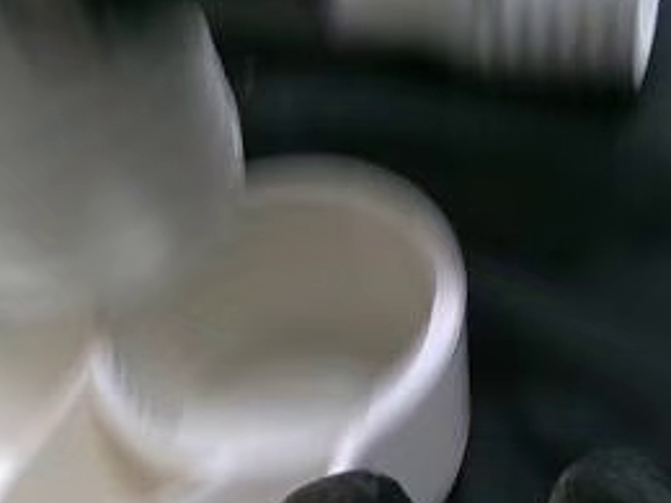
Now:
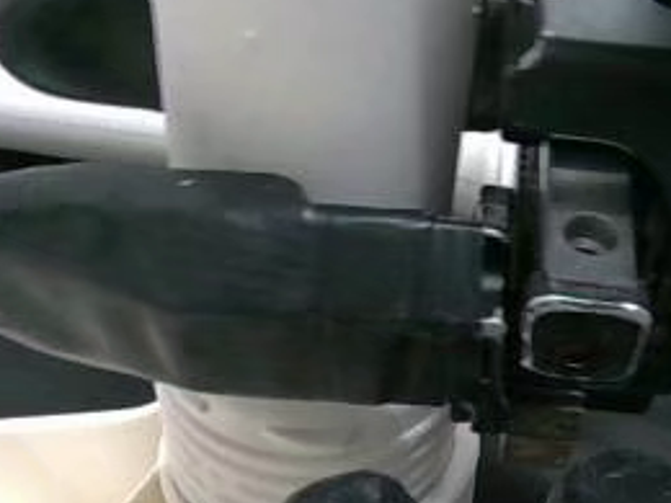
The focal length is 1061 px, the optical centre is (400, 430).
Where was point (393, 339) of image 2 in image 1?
moved
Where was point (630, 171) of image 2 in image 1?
moved
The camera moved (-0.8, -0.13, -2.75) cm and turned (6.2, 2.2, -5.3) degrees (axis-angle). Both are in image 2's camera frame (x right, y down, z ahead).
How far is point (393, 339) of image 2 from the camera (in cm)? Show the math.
Same point in image 1: it moved, so can't triangulate
Depth by eye ≈ 11.2 cm
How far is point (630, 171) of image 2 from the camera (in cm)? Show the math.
Same point in image 1: it moved, so can't triangulate
Depth by eye ≈ 11.4 cm
